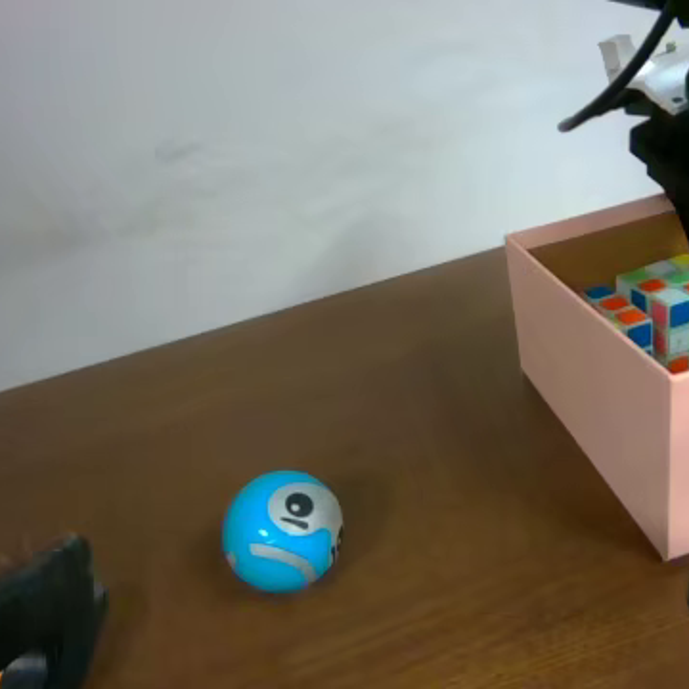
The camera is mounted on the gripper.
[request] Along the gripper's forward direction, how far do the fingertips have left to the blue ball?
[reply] approx. 0.151 metres
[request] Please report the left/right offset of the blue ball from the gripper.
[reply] left: 0.054 metres
